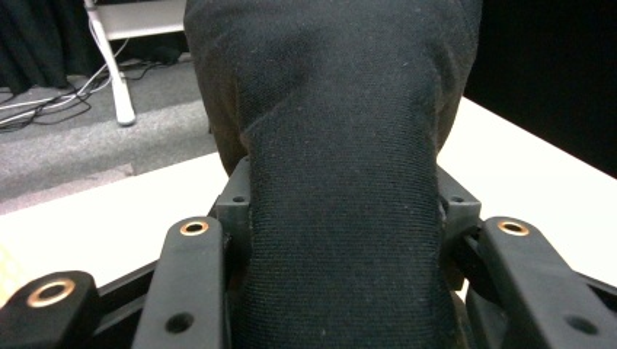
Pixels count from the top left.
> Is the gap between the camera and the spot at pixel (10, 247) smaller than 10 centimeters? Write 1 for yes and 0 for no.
0
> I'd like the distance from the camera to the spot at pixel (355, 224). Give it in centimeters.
Estimated at 6.7 centimeters.
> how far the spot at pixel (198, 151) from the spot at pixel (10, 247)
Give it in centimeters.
Approximately 111.9 centimeters.
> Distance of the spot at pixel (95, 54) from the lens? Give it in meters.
Somewhere near 1.699 meters.
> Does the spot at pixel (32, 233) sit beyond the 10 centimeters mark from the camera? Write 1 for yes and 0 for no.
1
